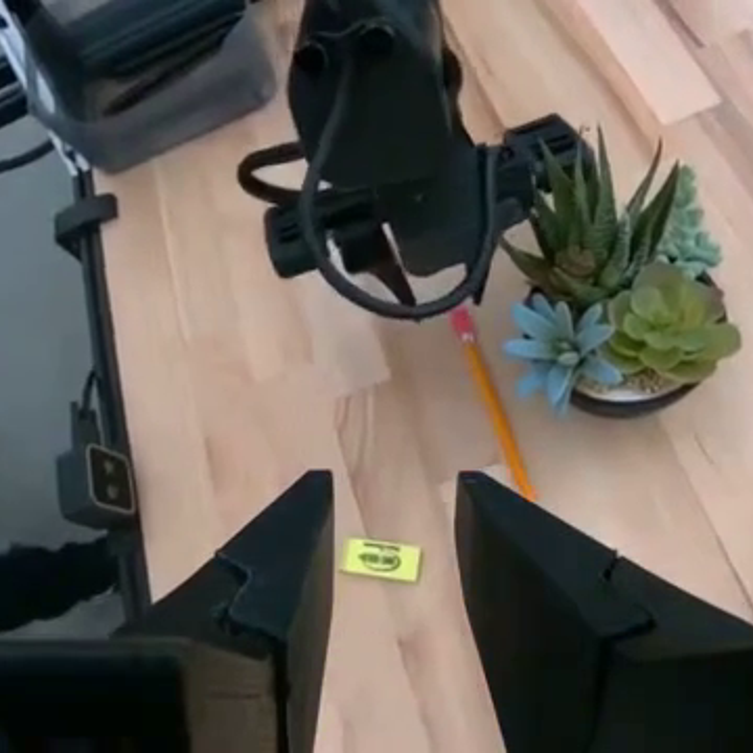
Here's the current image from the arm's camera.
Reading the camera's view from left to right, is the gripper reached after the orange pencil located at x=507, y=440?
no
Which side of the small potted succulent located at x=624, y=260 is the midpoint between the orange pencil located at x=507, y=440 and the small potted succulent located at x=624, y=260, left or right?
left
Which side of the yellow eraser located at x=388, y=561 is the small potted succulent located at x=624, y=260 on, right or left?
right
